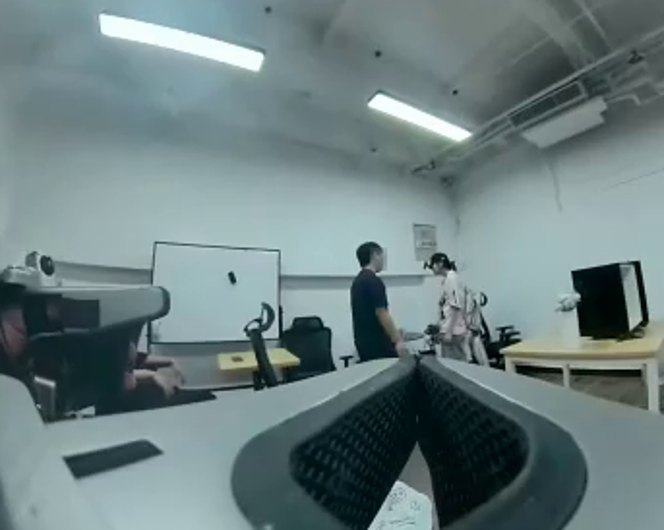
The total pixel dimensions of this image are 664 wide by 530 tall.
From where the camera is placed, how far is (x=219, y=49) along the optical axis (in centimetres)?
180.2

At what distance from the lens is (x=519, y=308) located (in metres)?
3.34

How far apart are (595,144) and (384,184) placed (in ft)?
9.33

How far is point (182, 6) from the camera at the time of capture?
1914mm

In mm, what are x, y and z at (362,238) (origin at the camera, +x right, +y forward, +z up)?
(392, 3800, 336)

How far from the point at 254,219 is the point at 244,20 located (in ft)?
6.56

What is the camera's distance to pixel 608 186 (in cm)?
215.9

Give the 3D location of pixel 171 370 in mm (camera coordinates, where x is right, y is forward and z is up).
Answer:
(-1148, 2053, -747)

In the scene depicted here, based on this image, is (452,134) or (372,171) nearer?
(452,134)

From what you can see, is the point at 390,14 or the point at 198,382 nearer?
the point at 390,14

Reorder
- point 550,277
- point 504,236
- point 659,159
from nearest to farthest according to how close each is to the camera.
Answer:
point 659,159 < point 550,277 < point 504,236

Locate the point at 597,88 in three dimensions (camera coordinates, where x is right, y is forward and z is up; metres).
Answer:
(2.576, 1.775, 1.762)

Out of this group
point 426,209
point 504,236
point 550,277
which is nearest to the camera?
point 550,277

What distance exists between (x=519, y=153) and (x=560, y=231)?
50.45 inches

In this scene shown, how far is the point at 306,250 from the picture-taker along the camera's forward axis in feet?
11.56

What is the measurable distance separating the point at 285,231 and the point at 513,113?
2921 mm

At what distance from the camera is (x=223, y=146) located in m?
3.25

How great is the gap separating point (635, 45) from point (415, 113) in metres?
2.11

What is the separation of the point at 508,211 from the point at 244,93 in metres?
3.68

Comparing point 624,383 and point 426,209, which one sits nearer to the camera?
point 624,383

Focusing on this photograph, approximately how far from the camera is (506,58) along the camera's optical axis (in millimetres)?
2173

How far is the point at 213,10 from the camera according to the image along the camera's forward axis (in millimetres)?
1973

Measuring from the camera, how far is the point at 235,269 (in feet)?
9.94
